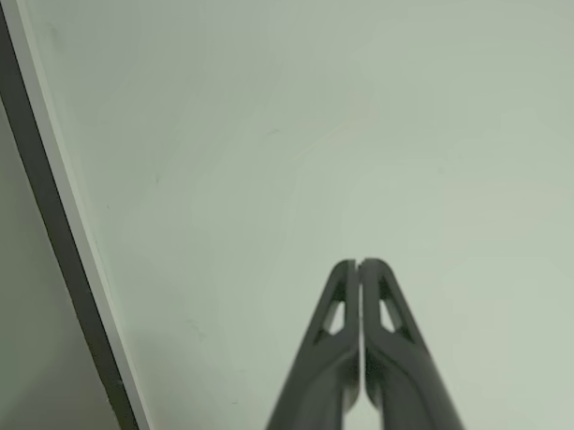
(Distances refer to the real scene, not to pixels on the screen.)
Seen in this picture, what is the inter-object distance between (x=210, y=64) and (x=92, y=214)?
1.028ft

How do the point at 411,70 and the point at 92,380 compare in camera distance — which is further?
the point at 92,380

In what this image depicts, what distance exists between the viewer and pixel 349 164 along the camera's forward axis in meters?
0.658

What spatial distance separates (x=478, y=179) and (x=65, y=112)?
594mm

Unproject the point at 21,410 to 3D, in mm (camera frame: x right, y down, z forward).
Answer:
(-398, 296, 720)

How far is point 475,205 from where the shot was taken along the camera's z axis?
0.655 m

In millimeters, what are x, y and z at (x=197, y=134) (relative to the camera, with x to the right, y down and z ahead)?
(-123, -113, 672)

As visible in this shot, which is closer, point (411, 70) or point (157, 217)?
point (411, 70)

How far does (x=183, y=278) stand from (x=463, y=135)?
50.2 centimetres

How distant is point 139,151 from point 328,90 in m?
0.289

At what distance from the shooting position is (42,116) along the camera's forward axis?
685mm

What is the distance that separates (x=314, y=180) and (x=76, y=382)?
0.572m

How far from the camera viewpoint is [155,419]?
967mm

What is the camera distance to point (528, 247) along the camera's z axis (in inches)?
26.38

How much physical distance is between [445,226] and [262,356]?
0.412 m

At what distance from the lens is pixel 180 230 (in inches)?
29.50

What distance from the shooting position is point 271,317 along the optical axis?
31.61 inches

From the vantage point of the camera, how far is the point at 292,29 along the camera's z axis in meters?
0.591

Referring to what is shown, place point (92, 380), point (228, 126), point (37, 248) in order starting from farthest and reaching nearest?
1. point (92, 380)
2. point (37, 248)
3. point (228, 126)

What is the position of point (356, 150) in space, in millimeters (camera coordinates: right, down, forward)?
(100, -92, 647)

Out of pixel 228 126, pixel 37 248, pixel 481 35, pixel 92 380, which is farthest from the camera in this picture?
pixel 92 380

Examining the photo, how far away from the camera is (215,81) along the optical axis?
635 millimetres

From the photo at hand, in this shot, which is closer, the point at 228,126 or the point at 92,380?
the point at 228,126
